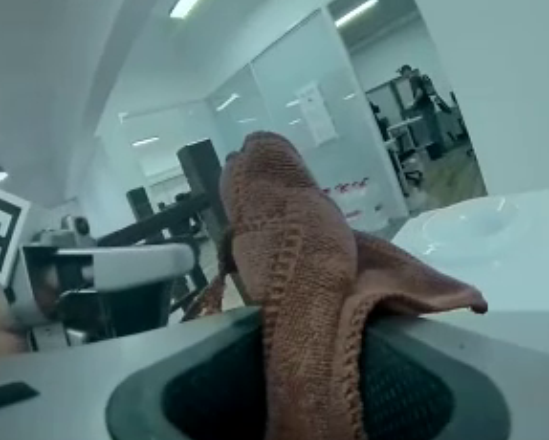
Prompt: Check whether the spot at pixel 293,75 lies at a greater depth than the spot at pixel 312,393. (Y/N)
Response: Y.

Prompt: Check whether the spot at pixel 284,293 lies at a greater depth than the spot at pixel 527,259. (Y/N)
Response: N.

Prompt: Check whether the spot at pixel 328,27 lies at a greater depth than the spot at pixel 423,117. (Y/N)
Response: N.

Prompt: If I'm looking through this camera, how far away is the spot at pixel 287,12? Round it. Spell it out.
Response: Two hundred seventy-one centimetres.

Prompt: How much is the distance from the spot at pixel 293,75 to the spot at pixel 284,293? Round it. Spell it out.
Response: Three hundred forty-three centimetres.

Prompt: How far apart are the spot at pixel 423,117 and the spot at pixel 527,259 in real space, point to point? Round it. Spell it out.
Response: Five hundred nine centimetres.

